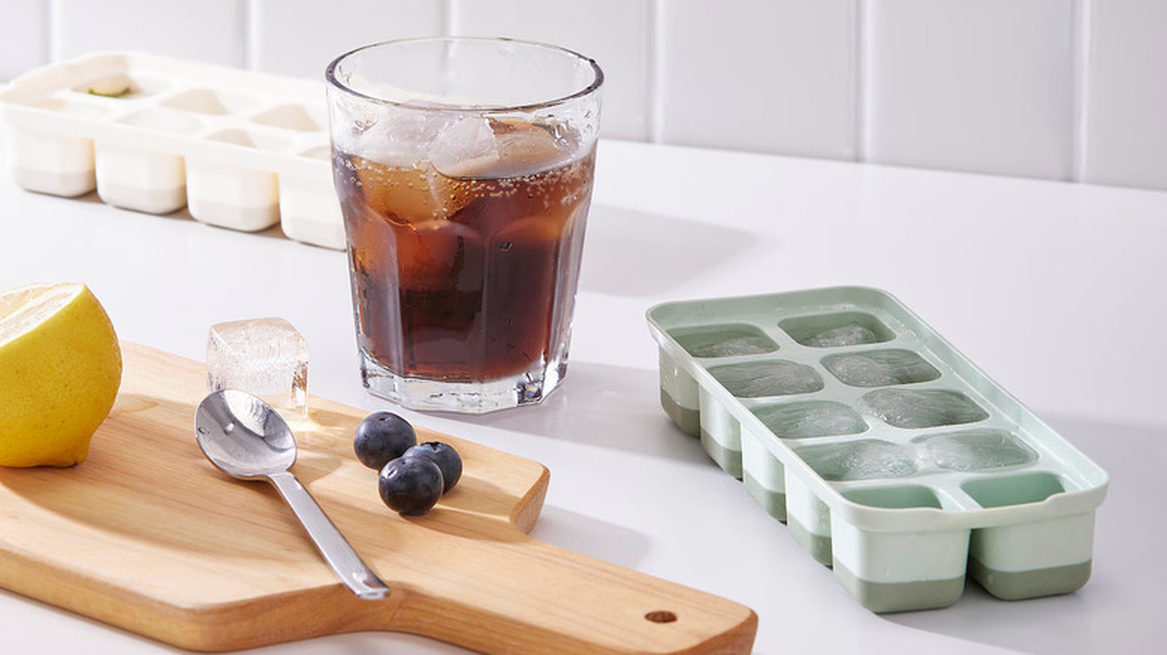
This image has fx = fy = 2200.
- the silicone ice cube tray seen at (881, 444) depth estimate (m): 0.632
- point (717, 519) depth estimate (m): 0.653
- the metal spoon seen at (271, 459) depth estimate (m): 0.653
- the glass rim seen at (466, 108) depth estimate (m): 0.679
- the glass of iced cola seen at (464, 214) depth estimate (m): 0.687
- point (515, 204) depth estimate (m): 0.689
